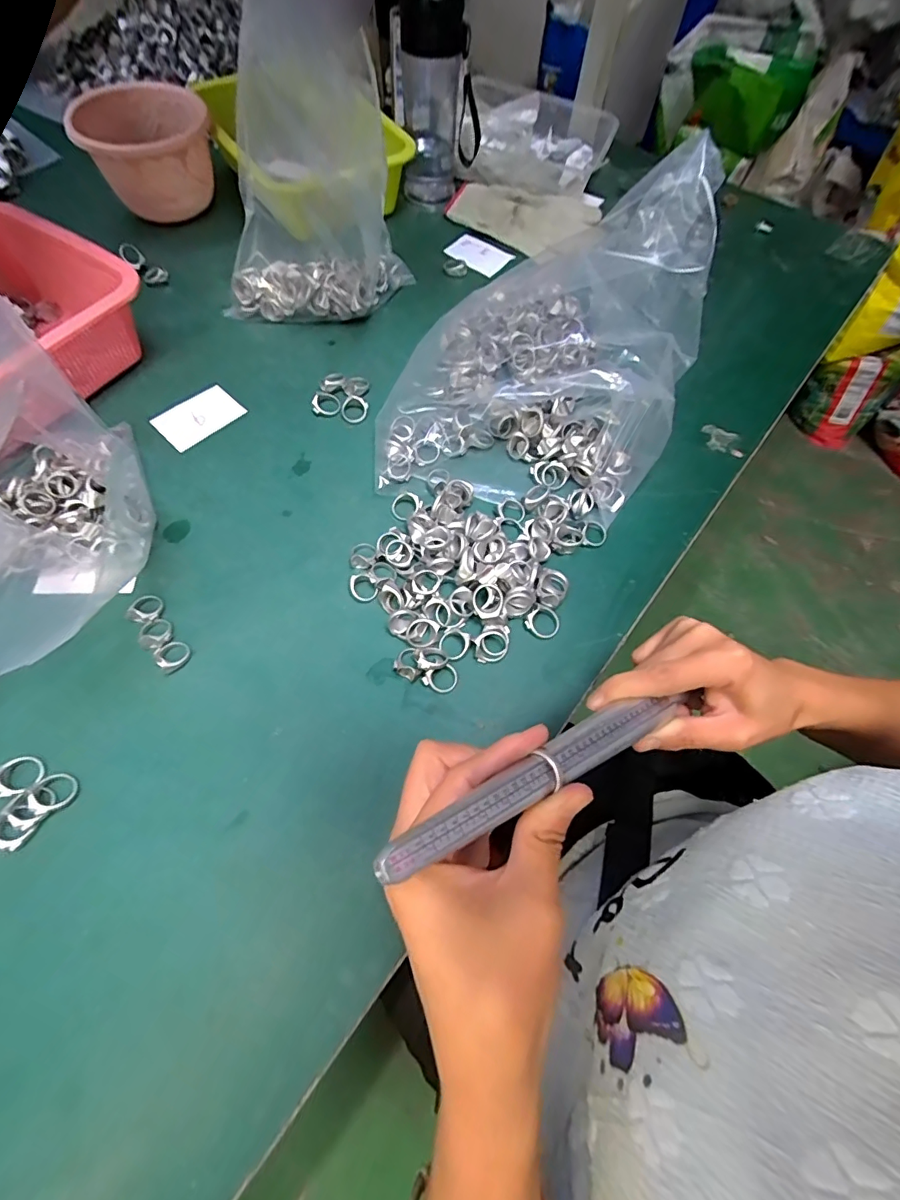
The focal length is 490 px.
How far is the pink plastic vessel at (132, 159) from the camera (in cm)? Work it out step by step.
Edges: (63, 123), (210, 123)
Physical size ≈ 18.4 cm
Size in the image = 210 - 63 = 147 px
Distance = focal length * physical size / size in the image = 490 * 18.4 / 147 = 61.3 cm
